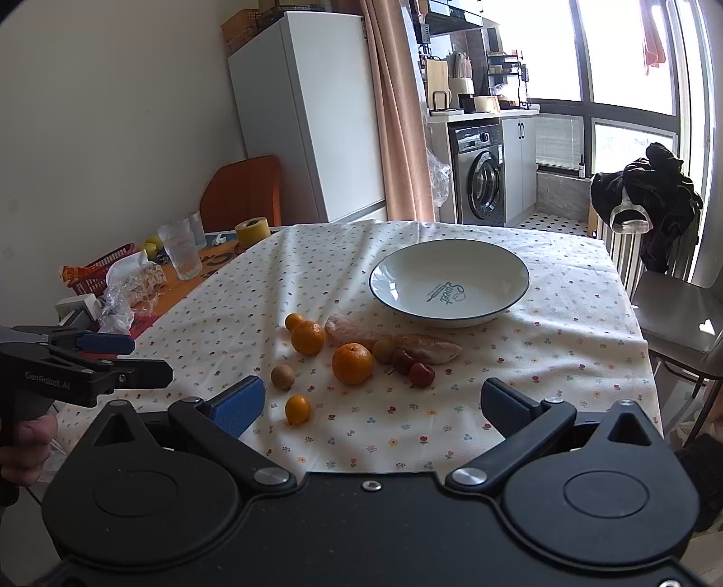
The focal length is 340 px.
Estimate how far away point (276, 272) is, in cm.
58.3
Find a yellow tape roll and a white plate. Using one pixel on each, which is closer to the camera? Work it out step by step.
Yellow tape roll: at (252, 231), depth ≈ 73.8 cm
White plate: at (448, 284), depth ≈ 46.4 cm
Compare the depths: 46.4 < 73.8
Closer to the camera: white plate
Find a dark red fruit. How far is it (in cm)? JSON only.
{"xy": [420, 374], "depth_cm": 31.3}
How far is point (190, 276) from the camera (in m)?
0.67
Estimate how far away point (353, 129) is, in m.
1.23
